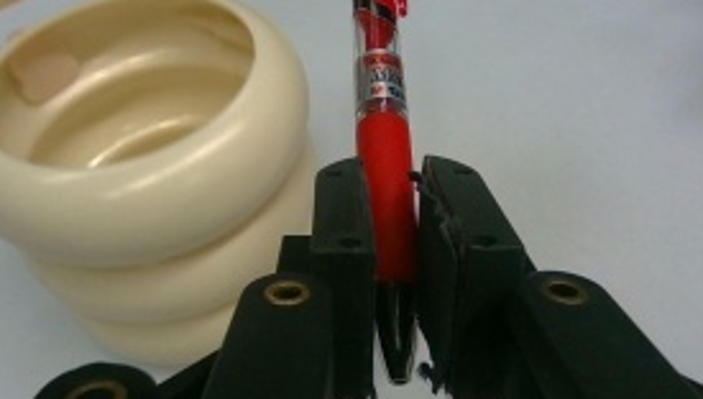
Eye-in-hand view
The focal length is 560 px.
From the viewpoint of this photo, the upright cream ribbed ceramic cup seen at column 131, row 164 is 13.5 centimetres away.
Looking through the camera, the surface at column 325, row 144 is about 27.0 centimetres away.
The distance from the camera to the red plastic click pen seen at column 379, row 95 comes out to 11.0 centimetres.
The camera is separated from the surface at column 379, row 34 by 12.0 centimetres.
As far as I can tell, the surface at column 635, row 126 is 26.9 centimetres from the camera.
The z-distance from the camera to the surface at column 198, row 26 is 19.4 centimetres.
